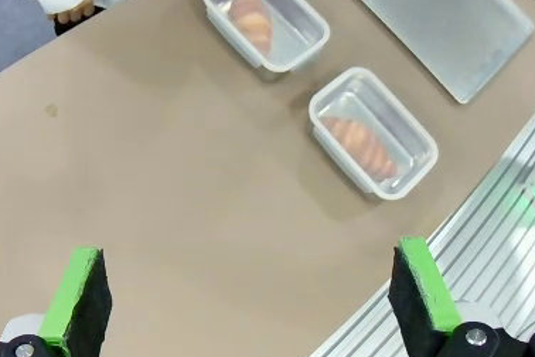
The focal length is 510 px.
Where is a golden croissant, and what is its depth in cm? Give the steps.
Pixel: (358, 140)
Edges: (338, 117), (391, 176)
Apparent size = √((391 − 338)² + (176 − 117)²) = 79 px
Actual size ≈ 12.0 cm
Distance = focal length × actual size / apparent size = 510 × 12.0 / 79 = 77.5 cm
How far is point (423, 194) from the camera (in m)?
0.764
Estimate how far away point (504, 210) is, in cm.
93.4
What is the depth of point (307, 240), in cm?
70.2
